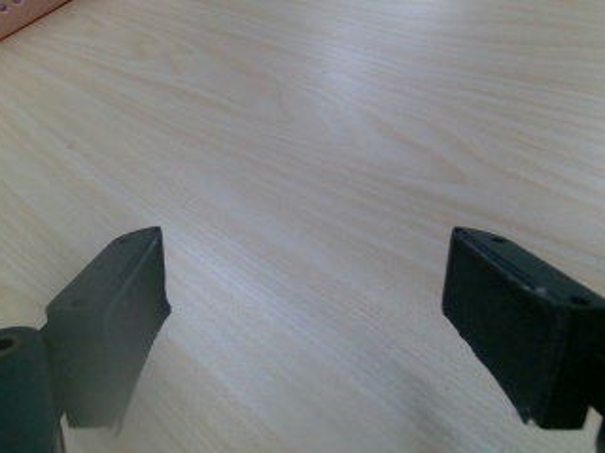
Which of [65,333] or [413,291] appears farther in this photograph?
[413,291]

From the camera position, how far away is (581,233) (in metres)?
0.167

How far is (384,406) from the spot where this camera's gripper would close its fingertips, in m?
0.064

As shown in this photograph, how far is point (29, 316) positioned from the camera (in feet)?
0.564

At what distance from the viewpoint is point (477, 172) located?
0.628ft

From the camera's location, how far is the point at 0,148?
9.93 inches

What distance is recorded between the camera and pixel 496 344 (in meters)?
0.086

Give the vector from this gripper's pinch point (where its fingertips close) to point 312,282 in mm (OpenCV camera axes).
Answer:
(5, 16, 54)

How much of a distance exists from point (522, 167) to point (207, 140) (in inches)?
6.21

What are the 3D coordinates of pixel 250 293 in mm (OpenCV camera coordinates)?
(-22, 27, 167)

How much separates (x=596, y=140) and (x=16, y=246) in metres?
0.282

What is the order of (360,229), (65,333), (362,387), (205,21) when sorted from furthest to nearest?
(205,21), (360,229), (362,387), (65,333)

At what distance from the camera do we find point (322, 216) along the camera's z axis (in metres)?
0.187

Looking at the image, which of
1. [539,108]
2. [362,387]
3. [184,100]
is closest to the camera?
[362,387]

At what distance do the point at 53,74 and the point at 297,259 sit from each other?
26.5cm

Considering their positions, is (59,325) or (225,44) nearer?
(59,325)

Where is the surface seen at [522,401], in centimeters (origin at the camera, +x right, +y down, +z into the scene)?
(4.0, 3.2, 7.9)

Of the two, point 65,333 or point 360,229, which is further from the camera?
point 360,229

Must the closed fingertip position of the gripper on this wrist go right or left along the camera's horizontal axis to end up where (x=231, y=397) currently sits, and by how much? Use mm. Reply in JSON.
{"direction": "left", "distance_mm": 24}

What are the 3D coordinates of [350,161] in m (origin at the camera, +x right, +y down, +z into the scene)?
(0.023, -0.032, 0.205)

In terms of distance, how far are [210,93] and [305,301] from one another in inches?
6.26

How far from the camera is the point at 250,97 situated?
24.8 centimetres

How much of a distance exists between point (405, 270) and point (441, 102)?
4.17 inches

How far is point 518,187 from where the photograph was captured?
0.602 ft

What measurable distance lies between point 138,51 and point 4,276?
7.74 inches

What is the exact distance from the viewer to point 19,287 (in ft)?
0.598

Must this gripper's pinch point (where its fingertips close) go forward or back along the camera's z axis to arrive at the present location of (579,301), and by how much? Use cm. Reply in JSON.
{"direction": "back", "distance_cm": 4.1}
